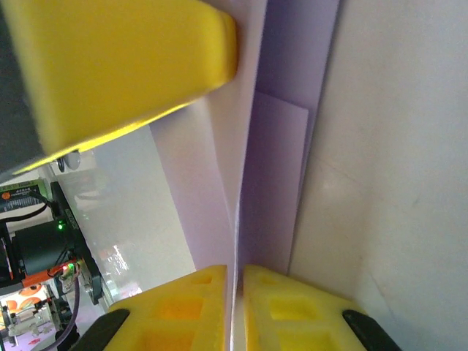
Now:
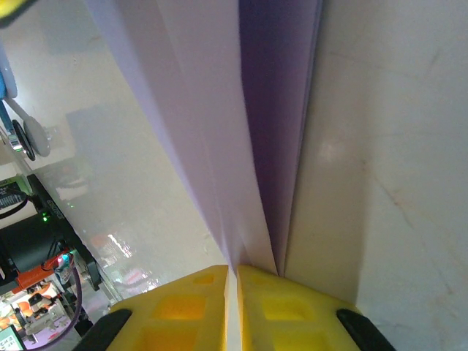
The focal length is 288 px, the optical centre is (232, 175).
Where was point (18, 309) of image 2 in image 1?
[6, 307]
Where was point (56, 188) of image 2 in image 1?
[75, 197]
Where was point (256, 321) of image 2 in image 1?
on the gripper
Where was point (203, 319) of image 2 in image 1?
on the gripper
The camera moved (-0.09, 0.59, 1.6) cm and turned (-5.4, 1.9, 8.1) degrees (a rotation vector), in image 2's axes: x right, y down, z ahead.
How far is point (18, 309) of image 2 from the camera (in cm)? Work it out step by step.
In image 1: (6, 307)
Lens distortion: small
Without the rotation = (6, 307) rotated by (5.4, -1.9, -8.1) degrees = (19, 308)
Disparity in x = 19 - 18 = 1 px, too small to triangulate
Estimated depth ~ 291.2 cm
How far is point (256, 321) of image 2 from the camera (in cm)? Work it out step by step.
In image 1: it moves with the camera, so can't triangulate
Estimated depth ~ 6.0 cm
